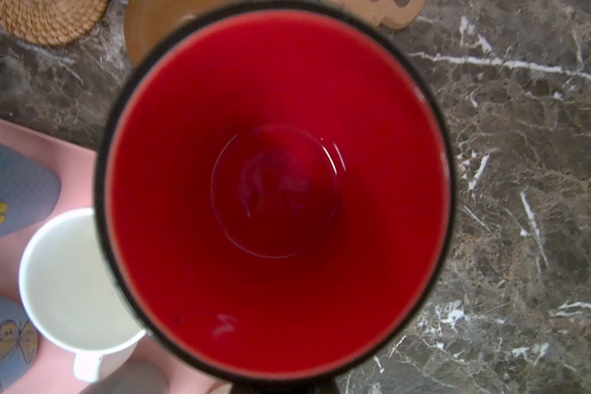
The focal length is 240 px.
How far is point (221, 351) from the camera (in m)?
0.065
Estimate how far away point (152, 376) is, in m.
0.215
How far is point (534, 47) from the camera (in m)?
0.249
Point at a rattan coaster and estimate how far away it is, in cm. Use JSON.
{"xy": [49, 22], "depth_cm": 20.4}
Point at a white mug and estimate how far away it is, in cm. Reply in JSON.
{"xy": [75, 308], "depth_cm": 15.1}
